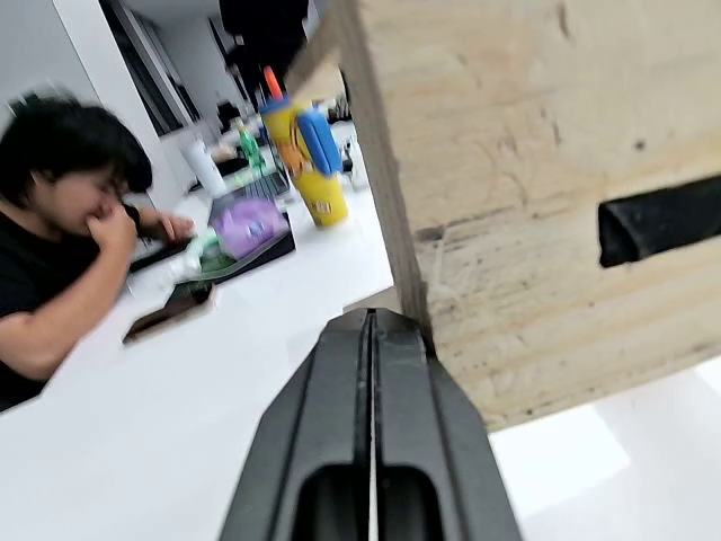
### What distance is pixel (439, 283) from the camera at? I need it in millimetres. Digits only.
77

### What distance is pixel (444, 358) from the camera at? I need it in millimetres. Digits only.
83

### What distance is pixel (432, 65) from the camera at? I need it in millimetres. Digits only.
65

